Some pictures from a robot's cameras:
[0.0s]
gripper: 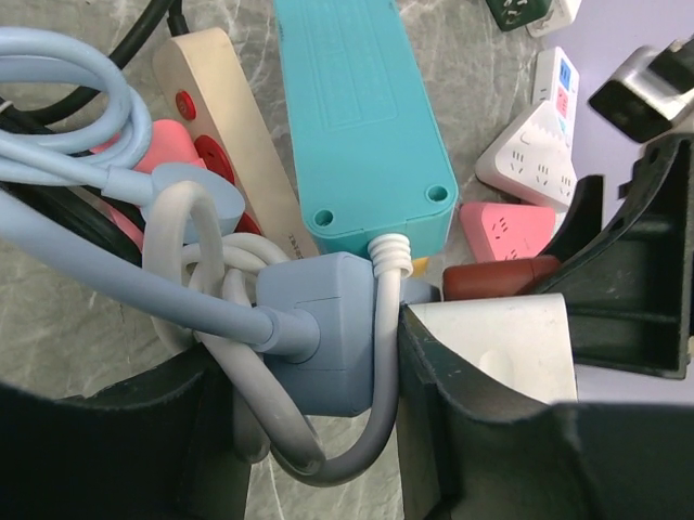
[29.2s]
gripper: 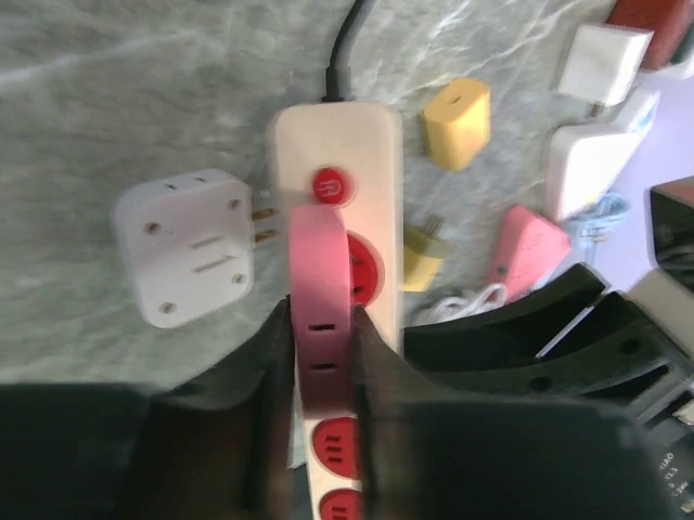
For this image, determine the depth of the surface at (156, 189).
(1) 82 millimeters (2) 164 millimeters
2
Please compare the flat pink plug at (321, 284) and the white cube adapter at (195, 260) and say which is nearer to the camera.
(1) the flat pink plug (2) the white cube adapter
1
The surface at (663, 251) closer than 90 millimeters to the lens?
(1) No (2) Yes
1
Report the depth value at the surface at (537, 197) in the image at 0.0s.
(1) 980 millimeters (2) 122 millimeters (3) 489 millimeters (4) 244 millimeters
3
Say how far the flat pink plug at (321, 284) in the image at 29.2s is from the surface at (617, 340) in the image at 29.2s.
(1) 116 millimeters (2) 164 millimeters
1
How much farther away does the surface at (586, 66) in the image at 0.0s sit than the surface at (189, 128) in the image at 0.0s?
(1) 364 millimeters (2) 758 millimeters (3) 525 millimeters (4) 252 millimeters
1
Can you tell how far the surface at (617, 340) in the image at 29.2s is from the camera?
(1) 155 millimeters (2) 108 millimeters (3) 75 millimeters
1
